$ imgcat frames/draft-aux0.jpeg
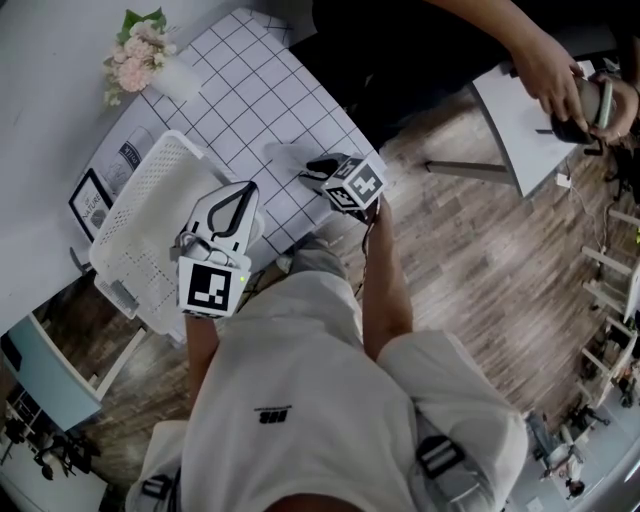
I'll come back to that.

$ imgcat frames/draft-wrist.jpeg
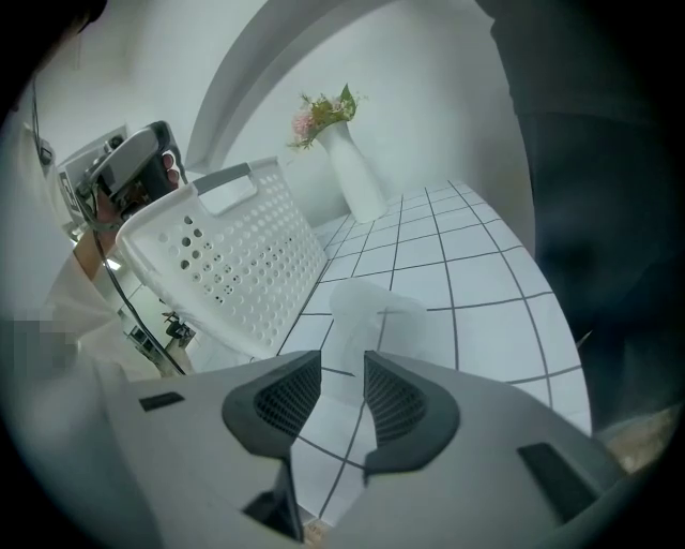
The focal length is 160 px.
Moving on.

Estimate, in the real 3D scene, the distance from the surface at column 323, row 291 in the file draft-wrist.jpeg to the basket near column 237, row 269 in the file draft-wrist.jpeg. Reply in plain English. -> The distance is about 5.5 inches.
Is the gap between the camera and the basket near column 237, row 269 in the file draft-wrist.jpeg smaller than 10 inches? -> yes
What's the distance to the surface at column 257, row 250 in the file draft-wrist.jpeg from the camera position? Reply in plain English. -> That's 7.6 inches.
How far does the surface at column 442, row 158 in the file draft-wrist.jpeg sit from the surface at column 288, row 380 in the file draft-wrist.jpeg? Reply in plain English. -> ~24.6 inches
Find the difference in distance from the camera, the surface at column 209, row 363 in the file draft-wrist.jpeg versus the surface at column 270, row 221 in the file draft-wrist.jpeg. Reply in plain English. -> Something like 1.6 inches.
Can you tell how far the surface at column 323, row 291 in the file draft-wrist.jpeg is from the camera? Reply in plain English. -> That's 10.5 inches.
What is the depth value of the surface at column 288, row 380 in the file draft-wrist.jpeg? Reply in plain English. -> Roughly 2.6 inches.
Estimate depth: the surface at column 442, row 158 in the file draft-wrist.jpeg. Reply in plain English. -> 15.8 inches from the camera.
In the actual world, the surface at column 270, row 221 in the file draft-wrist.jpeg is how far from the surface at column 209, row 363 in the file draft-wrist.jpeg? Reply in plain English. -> It's about 12.8 inches.
